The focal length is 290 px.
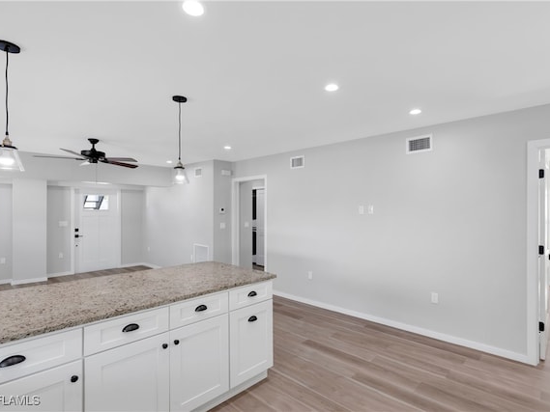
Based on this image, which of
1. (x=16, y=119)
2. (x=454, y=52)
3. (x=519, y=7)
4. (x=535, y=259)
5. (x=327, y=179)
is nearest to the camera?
(x=519, y=7)

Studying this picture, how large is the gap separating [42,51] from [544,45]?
3.19m

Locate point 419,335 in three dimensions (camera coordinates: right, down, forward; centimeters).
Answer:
(177, 158, 353)

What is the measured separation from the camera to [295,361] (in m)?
2.98

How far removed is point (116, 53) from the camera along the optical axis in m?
1.95

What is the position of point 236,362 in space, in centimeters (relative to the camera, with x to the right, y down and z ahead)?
(-32, 128, 242)

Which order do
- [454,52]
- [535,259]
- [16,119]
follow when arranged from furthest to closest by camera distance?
[16,119], [535,259], [454,52]

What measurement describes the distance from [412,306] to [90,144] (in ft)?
16.9

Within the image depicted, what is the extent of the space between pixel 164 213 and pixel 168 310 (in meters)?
5.68

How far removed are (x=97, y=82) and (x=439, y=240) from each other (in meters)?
3.80

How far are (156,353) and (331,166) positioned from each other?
341 cm

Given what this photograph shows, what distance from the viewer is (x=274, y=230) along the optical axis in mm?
5342

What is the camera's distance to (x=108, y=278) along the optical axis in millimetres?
2579

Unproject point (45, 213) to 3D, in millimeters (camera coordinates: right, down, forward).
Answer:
(-4743, 158, 6205)

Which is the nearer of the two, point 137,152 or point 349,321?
point 349,321

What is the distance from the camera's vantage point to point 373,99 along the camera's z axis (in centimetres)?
272

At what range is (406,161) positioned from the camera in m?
3.71

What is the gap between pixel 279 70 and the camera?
218 centimetres

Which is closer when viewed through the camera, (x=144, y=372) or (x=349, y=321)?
(x=144, y=372)

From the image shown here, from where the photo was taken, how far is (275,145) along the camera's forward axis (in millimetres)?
4634

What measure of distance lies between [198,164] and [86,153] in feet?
9.07

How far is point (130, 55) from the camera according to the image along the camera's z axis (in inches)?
77.8
